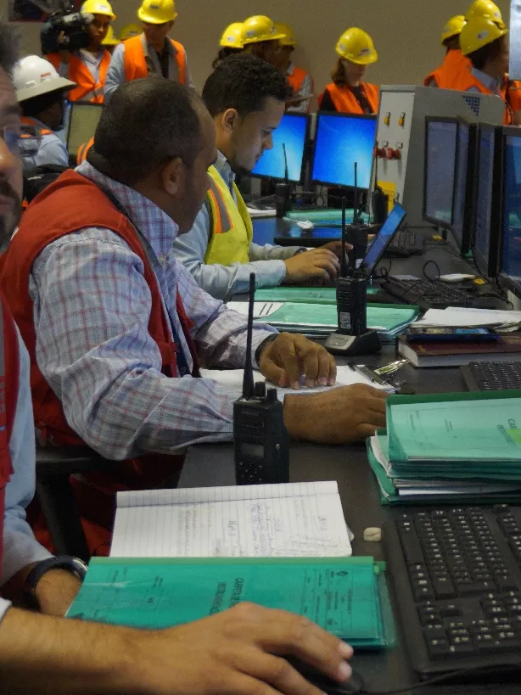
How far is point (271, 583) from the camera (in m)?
1.166
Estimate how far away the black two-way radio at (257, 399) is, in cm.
151.3
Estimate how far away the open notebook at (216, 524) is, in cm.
137.8
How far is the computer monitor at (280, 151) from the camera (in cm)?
553.5
